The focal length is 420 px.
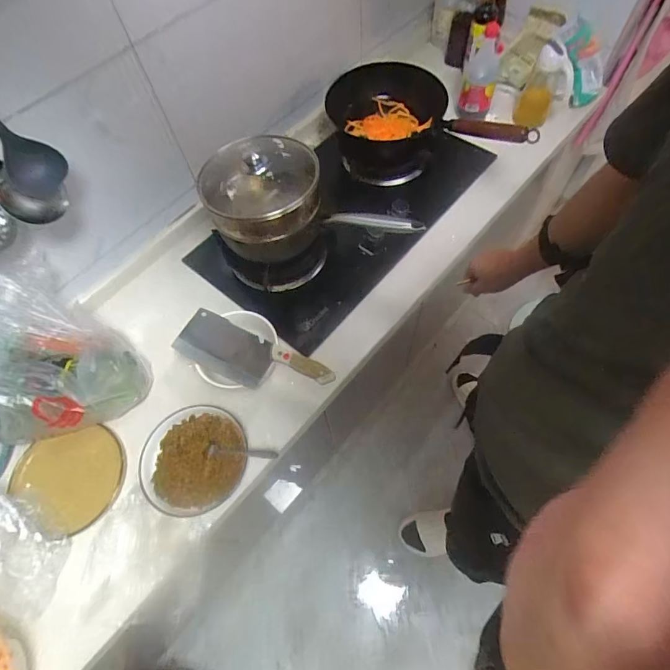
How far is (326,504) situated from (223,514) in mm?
912

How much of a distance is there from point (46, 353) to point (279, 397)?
45.1 cm

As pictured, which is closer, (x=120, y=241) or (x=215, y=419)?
(x=215, y=419)

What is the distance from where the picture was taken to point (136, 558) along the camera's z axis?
0.703 meters

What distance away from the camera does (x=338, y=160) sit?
1.100m

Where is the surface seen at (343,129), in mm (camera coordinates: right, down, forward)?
(23, -516, 1050)

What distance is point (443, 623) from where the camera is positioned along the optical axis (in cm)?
135.1

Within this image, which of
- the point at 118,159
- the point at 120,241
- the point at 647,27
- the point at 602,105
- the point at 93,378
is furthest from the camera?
the point at 602,105

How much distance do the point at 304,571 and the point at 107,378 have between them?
102.3 cm

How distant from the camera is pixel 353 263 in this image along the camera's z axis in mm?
1009

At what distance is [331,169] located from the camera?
1118mm

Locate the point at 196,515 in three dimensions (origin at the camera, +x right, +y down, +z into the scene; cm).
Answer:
(-23.6, 30.9, 71.6)

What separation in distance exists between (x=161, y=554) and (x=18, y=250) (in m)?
0.618

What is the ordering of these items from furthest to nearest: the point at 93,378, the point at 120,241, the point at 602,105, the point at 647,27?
the point at 602,105, the point at 647,27, the point at 120,241, the point at 93,378

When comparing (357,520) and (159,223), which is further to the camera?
(357,520)

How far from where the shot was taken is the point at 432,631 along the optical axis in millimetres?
1343

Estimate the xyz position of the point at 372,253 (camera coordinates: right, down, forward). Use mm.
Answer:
(90, -195, 1003)

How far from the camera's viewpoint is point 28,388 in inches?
29.15

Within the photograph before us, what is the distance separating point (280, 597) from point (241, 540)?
0.231 meters

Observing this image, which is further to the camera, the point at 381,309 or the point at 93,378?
the point at 381,309

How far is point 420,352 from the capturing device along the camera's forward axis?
1.678m

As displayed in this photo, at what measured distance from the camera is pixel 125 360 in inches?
31.33

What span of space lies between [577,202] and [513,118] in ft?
2.812
